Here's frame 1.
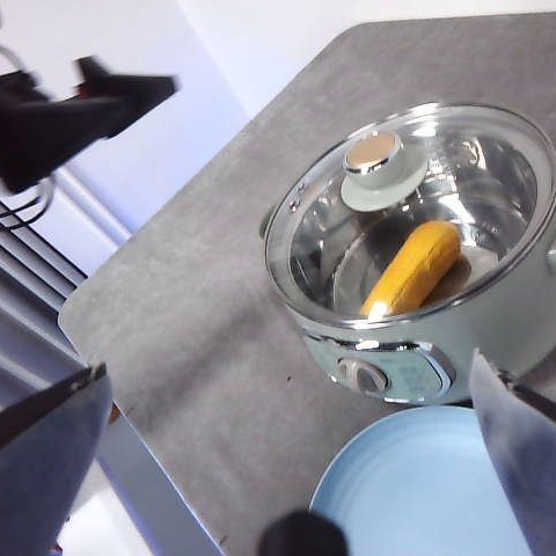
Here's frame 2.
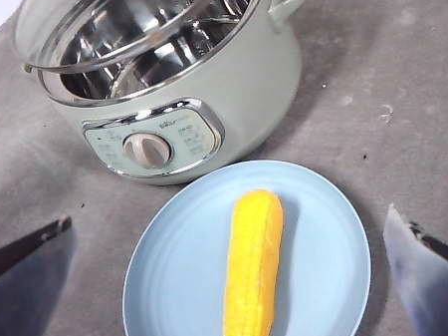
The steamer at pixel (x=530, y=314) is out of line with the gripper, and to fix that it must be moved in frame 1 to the left.
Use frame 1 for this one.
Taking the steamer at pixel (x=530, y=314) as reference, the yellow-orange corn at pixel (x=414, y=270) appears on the left side in the photo.
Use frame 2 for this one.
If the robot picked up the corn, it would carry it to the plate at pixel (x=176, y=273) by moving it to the left in the frame.
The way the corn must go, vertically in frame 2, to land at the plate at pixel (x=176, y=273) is down.
